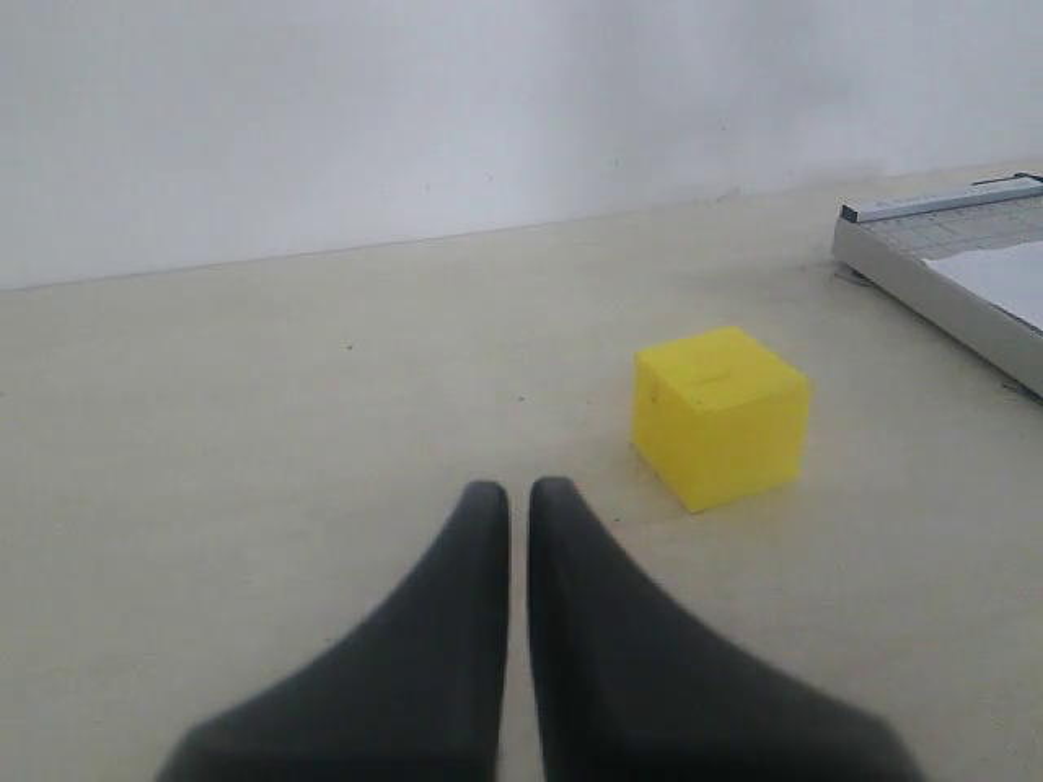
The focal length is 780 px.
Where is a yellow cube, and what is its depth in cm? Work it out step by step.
Location: (719, 403)
Opposite edges: (632, 440), (809, 394)
Size in the image = sqrt((809 - 632)**2 + (440 - 394)**2) = 183 px
True size ~ 9.2 cm
Depth = focal length * true size / size in the image = 780 * 9.2 / 183 = 39.2 cm
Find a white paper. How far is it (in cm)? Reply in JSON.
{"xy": [1004, 276], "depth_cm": 50.2}
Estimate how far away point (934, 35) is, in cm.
67.9
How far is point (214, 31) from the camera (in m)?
0.559
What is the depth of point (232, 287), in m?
0.594
